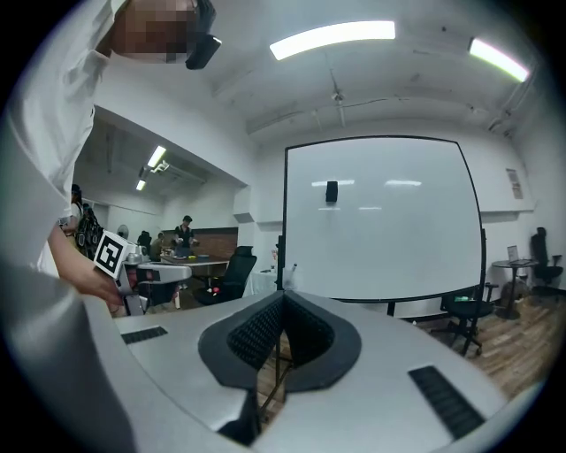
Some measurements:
**Tell me how far into the scene the spot at pixel (170, 177) sits, measured from the camera.
[a] 9.74 m
[b] 3.42 m
[c] 5.77 m**
b

**Camera distance of the spot at pixel (282, 108)?
[a] 3.14 m
[b] 1.85 m**
b

**Distance from camera: which is greater, the spot at pixel (302, 184) or the spot at pixel (323, 285)?
[a] the spot at pixel (323, 285)
[b] the spot at pixel (302, 184)**
b

**Let me know the depth of the spot at pixel (241, 228).
[a] 2.46 m
[b] 8.63 m
[c] 4.61 m
[d] 1.31 m**
a

**Which one's nearer, the spot at pixel (224, 197) or the spot at pixel (367, 190)?
[a] the spot at pixel (367, 190)
[b] the spot at pixel (224, 197)**
a

